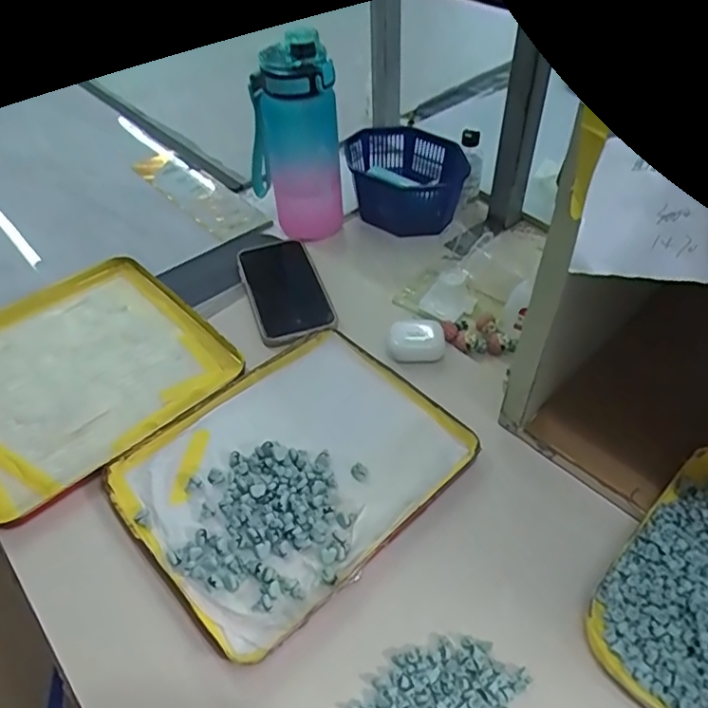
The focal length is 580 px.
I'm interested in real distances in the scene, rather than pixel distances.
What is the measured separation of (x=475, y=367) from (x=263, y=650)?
305 mm

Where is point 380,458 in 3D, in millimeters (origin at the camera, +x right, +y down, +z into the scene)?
(21, 85, 476)

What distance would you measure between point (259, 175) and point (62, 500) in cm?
44.7

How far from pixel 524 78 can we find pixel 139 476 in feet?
1.75

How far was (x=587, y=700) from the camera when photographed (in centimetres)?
35.5

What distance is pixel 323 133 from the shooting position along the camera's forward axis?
646mm

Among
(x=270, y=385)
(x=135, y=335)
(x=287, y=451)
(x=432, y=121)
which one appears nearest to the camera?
(x=287, y=451)

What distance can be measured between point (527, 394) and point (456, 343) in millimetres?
130

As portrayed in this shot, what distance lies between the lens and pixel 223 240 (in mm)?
752

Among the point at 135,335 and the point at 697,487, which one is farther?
the point at 135,335

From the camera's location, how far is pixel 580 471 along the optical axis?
0.46 meters

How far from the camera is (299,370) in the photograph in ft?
1.77

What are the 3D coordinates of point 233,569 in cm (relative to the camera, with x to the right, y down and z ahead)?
(-8.5, 15.3, 41.5)

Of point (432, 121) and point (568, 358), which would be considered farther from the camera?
point (432, 121)

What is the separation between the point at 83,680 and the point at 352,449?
242 mm

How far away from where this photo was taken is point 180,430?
503 mm

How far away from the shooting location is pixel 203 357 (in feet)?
1.87

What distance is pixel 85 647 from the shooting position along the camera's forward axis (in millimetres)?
393

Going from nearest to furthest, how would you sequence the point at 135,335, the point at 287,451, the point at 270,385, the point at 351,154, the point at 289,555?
the point at 289,555 → the point at 287,451 → the point at 270,385 → the point at 135,335 → the point at 351,154

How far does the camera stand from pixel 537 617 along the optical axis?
1.266ft

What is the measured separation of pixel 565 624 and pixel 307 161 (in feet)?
1.71

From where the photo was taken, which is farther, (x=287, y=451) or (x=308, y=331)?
(x=308, y=331)

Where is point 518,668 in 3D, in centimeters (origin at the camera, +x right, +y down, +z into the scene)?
(10.4, 19.9, 36.9)
